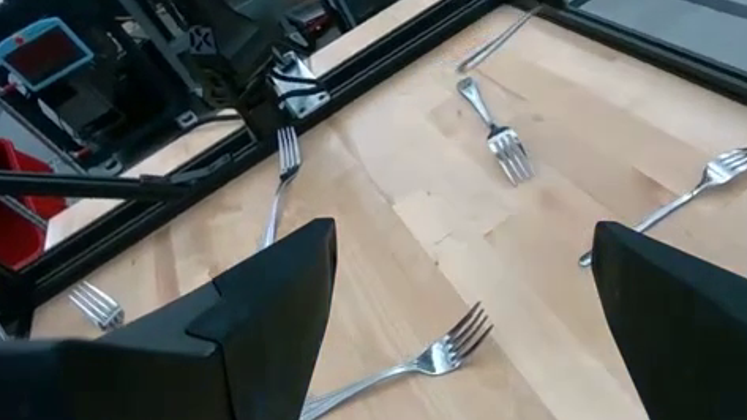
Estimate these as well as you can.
Tap the fork located at column 741, row 158 on its left side, camera view. Does the fork located at column 741, row 158 end up farther or closer, relative to the slim silver utensil handle located at column 334, row 398?
farther
If the photo were cut vertically halfway between the slim silver utensil handle located at column 334, row 398 and the fork located at column 741, row 158, would the fork located at column 741, row 158 be on the left or right piece?
right
